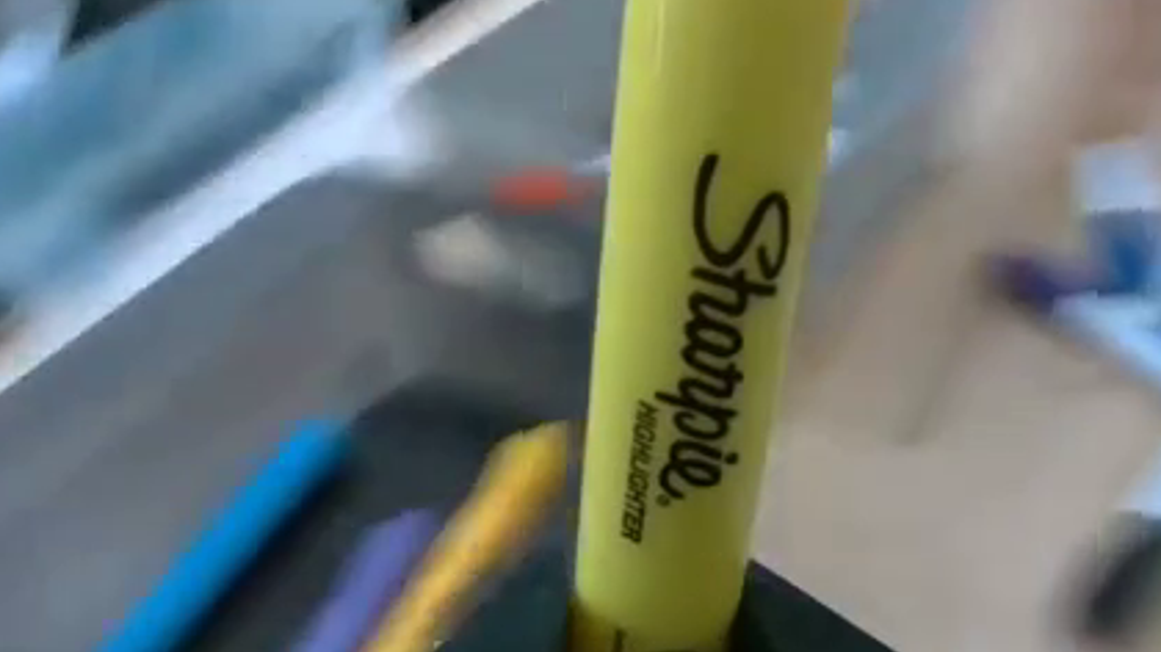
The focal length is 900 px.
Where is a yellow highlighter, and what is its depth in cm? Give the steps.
Location: (709, 294)
Endpoints: (593, 365), (780, 387)
Apparent size = √((780 - 593)² + (387 - 365)²) = 188 px
Physical size ≈ 1.6 cm
Distance from the camera = focal length × physical size / apparent size = 900 × 1.6 / 188 = 7.7 cm
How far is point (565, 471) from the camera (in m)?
0.277
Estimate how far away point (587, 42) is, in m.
0.362
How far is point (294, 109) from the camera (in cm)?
51.4
